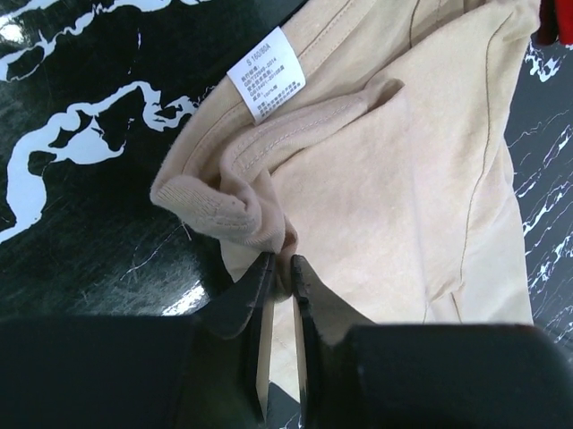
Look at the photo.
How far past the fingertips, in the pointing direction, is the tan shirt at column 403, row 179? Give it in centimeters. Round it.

I'd say 7 centimeters.

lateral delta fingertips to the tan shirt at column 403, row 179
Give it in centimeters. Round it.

It's 7 centimeters to the right.

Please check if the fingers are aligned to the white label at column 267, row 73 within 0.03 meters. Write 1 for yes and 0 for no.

0

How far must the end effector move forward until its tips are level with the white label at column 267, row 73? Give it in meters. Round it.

That'd be 0.06 meters.

